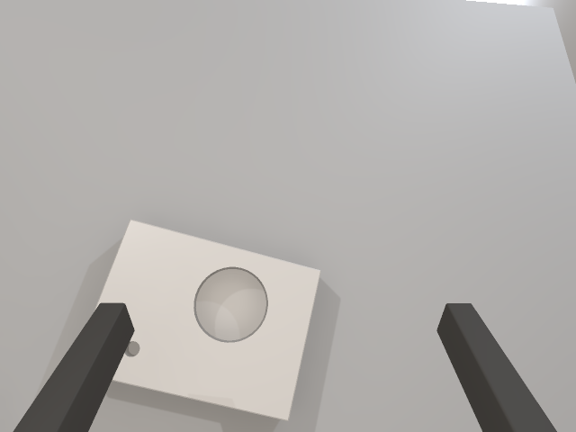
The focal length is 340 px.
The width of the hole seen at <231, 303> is 3 cm.
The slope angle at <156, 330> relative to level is 0 deg.
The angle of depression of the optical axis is 73 deg.
